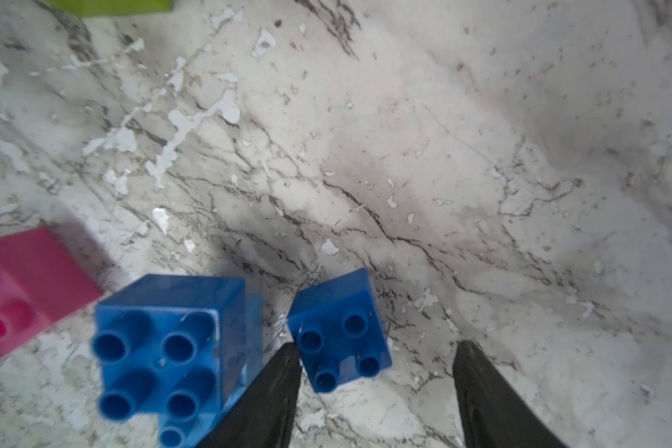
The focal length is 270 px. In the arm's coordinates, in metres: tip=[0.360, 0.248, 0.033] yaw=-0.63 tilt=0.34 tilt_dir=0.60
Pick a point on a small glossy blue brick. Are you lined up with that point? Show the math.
Small glossy blue brick: pixel (333, 321)
Going straight down, the gripper lands at: (371, 354)
Offset right in the image ≈ -0.014 m
Offset up in the image ≈ 0.012 m
Image right, in the arm's axes = (cos(yaw), sin(yaw)) = (cos(-0.63), sin(-0.63)) = (0.808, -0.589)
Image up, in the arm's axes = (-sin(yaw), cos(yaw)) = (0.589, 0.808)
Move = offset right · image right + offset up · image up = -0.014 · (0.808, -0.589) + 0.012 · (0.589, 0.808) = (-0.004, 0.018) m
Goal = tip + move = (0.360, 0.248) + (-0.004, 0.018) = (0.356, 0.266) m
Length of the move = √((-0.004)² + 0.018²) = 0.018 m
Lined up (within 0.02 m)? 0.018 < 0.02, so yes
